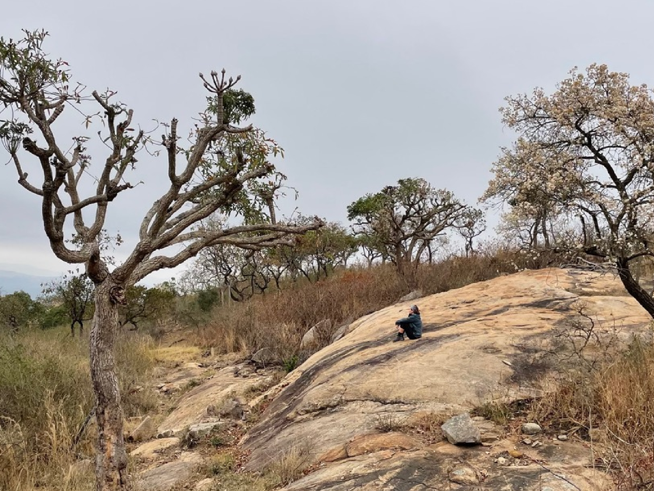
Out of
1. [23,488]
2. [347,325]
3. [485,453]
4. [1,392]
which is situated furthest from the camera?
[347,325]

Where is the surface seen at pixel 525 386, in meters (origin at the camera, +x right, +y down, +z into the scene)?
(2.08, 1.49, 5.21)

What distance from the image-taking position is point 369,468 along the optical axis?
395cm

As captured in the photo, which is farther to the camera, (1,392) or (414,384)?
(1,392)

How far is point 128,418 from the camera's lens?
9039mm

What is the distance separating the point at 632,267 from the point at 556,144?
2.61 meters

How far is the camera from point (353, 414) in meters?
5.34

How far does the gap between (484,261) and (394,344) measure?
775 cm

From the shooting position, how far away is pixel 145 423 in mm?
7779

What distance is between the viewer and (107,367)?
4.76 metres

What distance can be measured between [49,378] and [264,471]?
5.16m

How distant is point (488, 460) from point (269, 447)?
258 cm

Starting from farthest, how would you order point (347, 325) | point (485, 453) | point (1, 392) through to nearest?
1. point (347, 325)
2. point (1, 392)
3. point (485, 453)

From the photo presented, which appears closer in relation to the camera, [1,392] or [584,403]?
[584,403]

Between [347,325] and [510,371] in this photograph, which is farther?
[347,325]

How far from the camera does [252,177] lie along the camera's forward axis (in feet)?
17.7

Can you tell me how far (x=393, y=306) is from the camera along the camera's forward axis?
35.8ft

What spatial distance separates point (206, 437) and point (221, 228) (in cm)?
296

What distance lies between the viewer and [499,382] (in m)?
5.33

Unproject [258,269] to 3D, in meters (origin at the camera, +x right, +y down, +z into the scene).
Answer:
(-3.72, 1.31, 25.87)

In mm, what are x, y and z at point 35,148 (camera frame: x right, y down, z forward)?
(-2505, -832, 4011)

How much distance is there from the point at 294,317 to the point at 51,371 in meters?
6.43

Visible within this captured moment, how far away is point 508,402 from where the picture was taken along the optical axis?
489 centimetres
